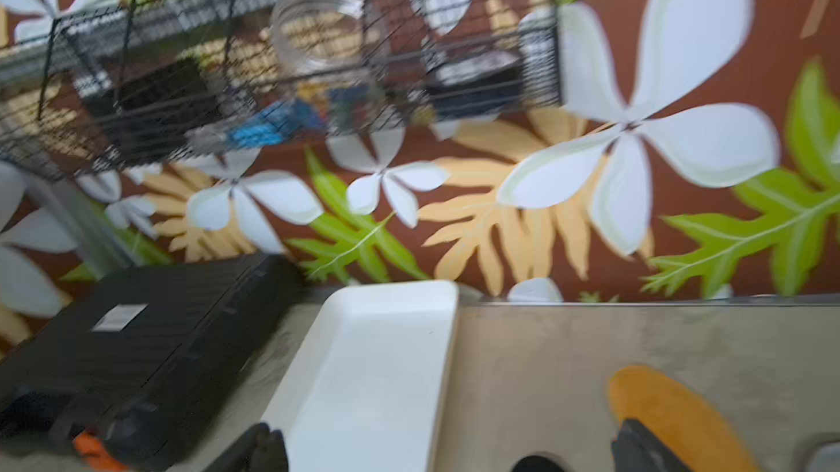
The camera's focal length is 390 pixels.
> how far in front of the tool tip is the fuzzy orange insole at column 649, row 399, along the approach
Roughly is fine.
About 19 centimetres along the axis.
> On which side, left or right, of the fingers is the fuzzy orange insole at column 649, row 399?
Looks like right.
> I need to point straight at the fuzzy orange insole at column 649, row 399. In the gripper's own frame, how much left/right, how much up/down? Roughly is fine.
It's 19 centimetres right and 20 centimetres down in the gripper's frame.
